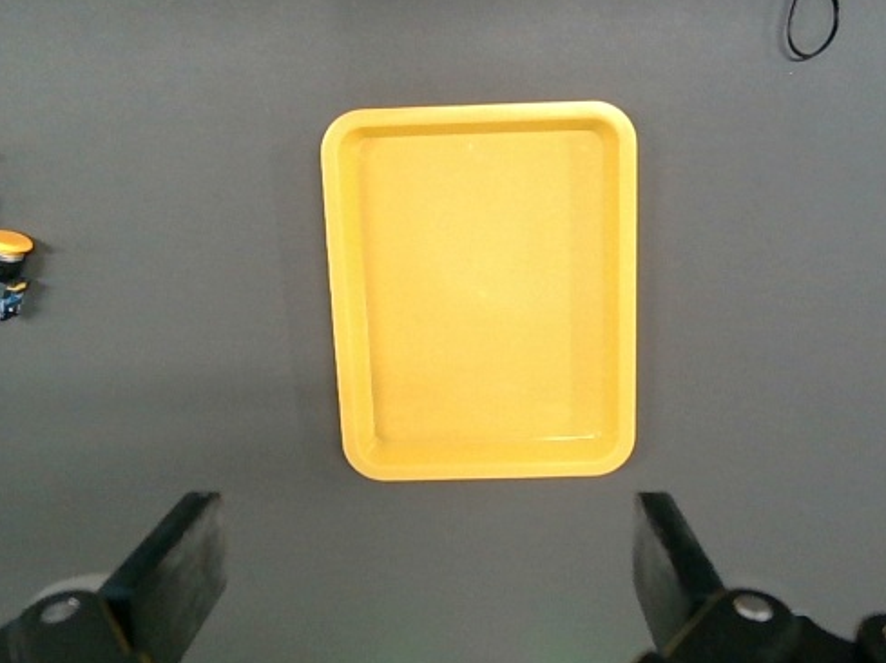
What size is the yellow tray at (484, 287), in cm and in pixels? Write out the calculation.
Real size ≈ 33.6 cm
Edge pixels: (478, 106), (487, 479)
Apparent size = √((487 − 478)² + (479 − 106)²) = 373 px
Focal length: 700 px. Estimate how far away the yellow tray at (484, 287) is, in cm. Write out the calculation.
Depth = focal length × real size ÷ apparent size = 700 × 33.6 ÷ 373 = 63.1 cm
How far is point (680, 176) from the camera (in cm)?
61.5
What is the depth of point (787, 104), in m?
0.601
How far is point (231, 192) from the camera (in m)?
0.629
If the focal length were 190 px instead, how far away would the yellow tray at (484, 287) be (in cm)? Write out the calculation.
Depth = focal length × real size ÷ apparent size = 190 × 33.6 ÷ 373 = 17.1 cm
